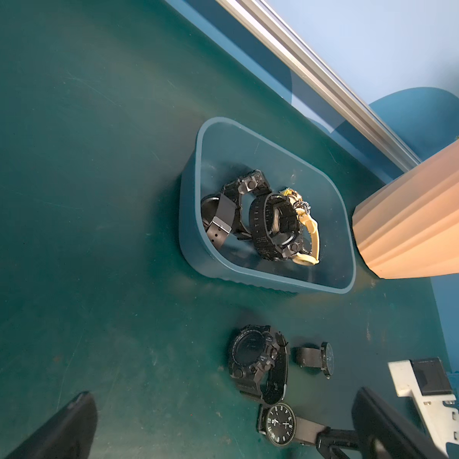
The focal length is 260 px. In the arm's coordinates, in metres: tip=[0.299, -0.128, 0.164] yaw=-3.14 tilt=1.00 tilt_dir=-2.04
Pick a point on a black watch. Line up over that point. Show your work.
Black watch: at (258, 349)
Where the gripper would land: (119, 366)
Offset right in the image ≈ 0.115 m
Offset up in the image ≈ 0.012 m
Image right, in the arm's axes = (cos(yaw), sin(yaw)) = (cos(-3.14), sin(-3.14)) = (-1.000, -0.002)
Image up, in the arm's axes = (-sin(yaw), cos(yaw)) = (0.002, -1.000)
Move = offset right · image right + offset up · image up = 0.115 · (-1.000, -0.002) + 0.012 · (0.002, -1.000) = (-0.115, -0.012) m
Target = tip + move = (0.299, -0.128) + (-0.115, -0.012) = (0.184, -0.140) m
Distance to move = √((-0.115)² + (-0.012)²) = 0.116 m
Lined up already (within 0.02 m)? 0.116 ≥ 0.02, so no
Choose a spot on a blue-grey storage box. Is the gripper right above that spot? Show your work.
Blue-grey storage box: at (233, 150)
Where the gripper would land: (119, 366)
Offset right in the image ≈ 0.086 m
Offset up in the image ≈ 0.216 m
Image right, in the arm's axes = (cos(yaw), sin(yaw)) = (cos(-3.14), sin(-3.14)) = (-1.000, -0.002)
Image up, in the arm's axes = (-sin(yaw), cos(yaw)) = (0.002, -1.000)
Move = offset right · image right + offset up · image up = 0.086 · (-1.000, -0.002) + 0.216 · (0.002, -1.000) = (-0.086, -0.216) m
Target = tip + move = (0.299, -0.128) + (-0.086, -0.216) = (0.213, -0.344) m
Distance to move = √((-0.086)² + (-0.216)²) = 0.232 m
Lined up (within 0.02 m)? 0.232 ≥ 0.02, so no
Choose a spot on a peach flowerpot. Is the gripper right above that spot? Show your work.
Peach flowerpot: at (424, 231)
Where the gripper would land: (119, 366)
Offset right in the image ≈ 0.387 m
Offset up in the image ≈ 0.164 m
Image right, in the arm's axes = (cos(yaw), sin(yaw)) = (cos(-3.14), sin(-3.14)) = (-1.000, -0.002)
Image up, in the arm's axes = (-sin(yaw), cos(yaw)) = (0.002, -1.000)
Move = offset right · image right + offset up · image up = 0.387 · (-1.000, -0.002) + 0.164 · (0.002, -1.000) = (-0.387, -0.165) m
Target = tip + move = (0.299, -0.128) + (-0.387, -0.165) = (-0.088, -0.293) m
Distance to move = √((-0.387)² + (-0.165)²) = 0.421 m
Lined up (within 0.02 m)? 0.421 ≥ 0.02, so no
